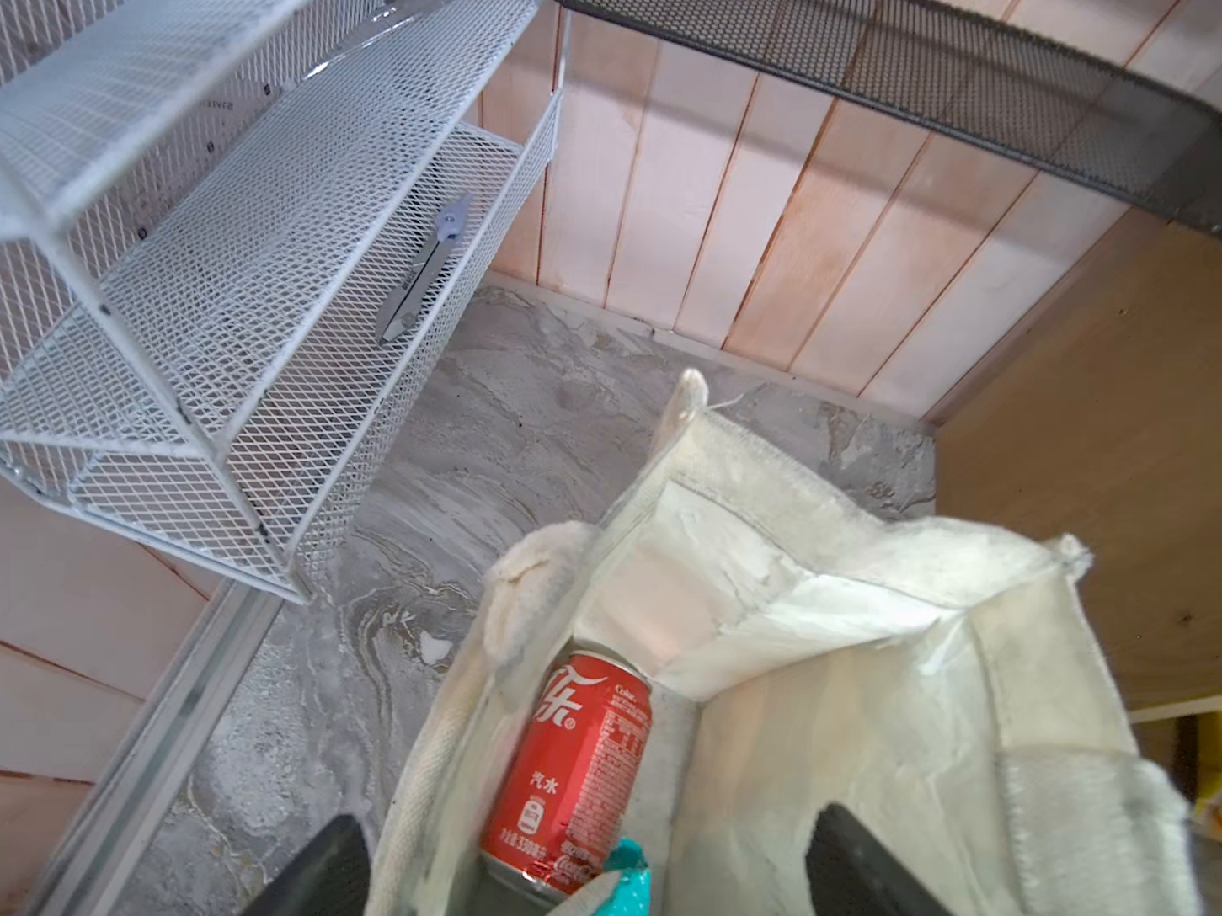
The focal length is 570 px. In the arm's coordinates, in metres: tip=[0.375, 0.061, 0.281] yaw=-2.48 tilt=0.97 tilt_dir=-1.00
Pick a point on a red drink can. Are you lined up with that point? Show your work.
Red drink can: at (549, 838)
Where the gripper would land, going straight down: (528, 848)
Gap right in the image ~ 0.010 m
Gap up in the image ~ 0.005 m
Image right, in the arm's axes = (cos(yaw), sin(yaw)) = (cos(-2.48), sin(-2.48)) = (-0.789, -0.614)
Image up, in the arm's axes = (-sin(yaw), cos(yaw)) = (0.614, -0.789)
Move = gap right * image right + gap up * image up = 0.010 * (-0.789, -0.614) + 0.005 * (0.614, -0.789) = (-0.005, -0.010) m
New position = tip + move = (0.375, 0.061) + (-0.005, -0.010) = (0.370, 0.051) m
Length of the move = sqrt((-0.005)**2 + (-0.010)**2) = 0.011 m
Lined up (within 0.02 m)? 0.011 < 0.02, so yes
